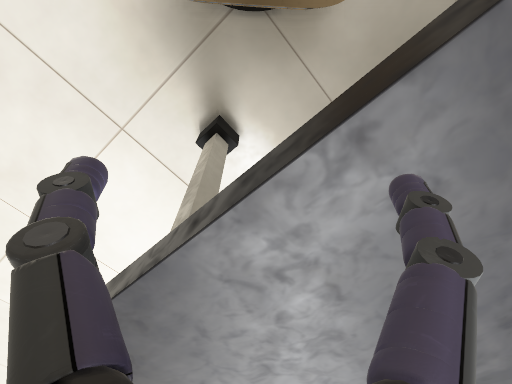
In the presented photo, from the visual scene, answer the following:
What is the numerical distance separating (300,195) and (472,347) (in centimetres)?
18.1

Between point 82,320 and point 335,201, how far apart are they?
21.2 centimetres

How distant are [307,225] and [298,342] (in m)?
0.18

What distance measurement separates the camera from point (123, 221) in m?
1.21

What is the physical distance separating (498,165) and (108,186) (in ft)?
3.86

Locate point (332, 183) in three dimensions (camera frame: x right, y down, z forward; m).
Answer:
(0.062, -0.007, 0.235)

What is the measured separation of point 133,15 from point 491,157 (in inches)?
37.04

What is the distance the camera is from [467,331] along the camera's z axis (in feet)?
0.21

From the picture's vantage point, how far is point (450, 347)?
0.06 m

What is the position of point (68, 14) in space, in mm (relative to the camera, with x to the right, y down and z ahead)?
(-538, -509, 828)

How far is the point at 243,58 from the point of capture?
0.89m

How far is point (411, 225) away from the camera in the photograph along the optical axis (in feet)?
0.34

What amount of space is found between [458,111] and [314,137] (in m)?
0.10

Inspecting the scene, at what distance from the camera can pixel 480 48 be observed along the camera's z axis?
0.605 ft

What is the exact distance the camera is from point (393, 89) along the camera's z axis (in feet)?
0.65

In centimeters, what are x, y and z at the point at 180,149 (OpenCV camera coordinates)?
(-27.3, -15.4, 104.3)

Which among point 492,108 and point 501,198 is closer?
point 492,108

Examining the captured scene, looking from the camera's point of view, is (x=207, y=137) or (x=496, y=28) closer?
(x=496, y=28)

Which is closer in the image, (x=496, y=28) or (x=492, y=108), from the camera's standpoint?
(x=496, y=28)

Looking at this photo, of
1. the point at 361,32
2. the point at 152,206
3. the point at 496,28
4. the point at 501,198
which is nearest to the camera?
the point at 496,28

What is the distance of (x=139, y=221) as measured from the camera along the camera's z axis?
120.8 centimetres

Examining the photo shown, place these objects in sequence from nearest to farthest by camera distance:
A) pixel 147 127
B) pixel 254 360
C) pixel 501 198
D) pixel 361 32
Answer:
pixel 501 198, pixel 254 360, pixel 361 32, pixel 147 127

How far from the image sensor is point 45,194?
101 mm
